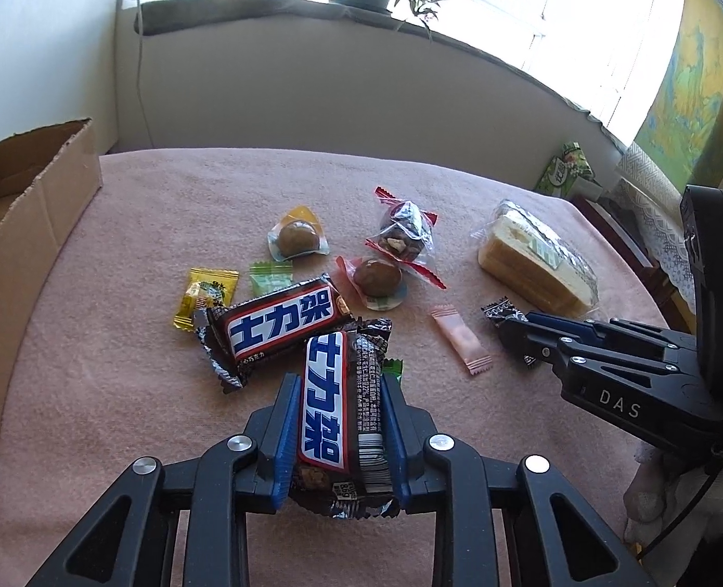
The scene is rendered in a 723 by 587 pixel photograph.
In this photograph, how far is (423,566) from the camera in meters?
0.092

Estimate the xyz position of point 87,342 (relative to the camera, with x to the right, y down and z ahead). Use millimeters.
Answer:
(-137, 24, 116)

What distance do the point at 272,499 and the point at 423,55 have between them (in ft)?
2.489

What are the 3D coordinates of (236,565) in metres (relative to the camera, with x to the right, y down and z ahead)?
(-0.021, 0.048, 0.038)

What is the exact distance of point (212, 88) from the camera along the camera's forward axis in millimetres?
493

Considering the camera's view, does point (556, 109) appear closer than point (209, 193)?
No

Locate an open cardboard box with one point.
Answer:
[9, 267]

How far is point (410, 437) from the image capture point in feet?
0.260

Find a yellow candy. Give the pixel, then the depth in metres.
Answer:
(206,298), 0.144 metres

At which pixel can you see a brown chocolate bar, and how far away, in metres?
(331, 402), 0.103 metres

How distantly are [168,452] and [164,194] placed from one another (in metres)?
0.192

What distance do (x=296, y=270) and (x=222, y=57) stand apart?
569 millimetres

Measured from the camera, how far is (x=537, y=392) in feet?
0.549

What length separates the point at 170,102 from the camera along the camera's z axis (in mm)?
482

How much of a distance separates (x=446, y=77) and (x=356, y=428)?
0.755 metres

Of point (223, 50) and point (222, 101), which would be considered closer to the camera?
point (223, 50)

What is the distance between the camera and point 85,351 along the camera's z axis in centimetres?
11.2

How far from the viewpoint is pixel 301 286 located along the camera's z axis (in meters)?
0.150

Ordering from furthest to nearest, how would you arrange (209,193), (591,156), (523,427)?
(591,156) → (209,193) → (523,427)

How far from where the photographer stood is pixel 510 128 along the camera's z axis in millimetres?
718
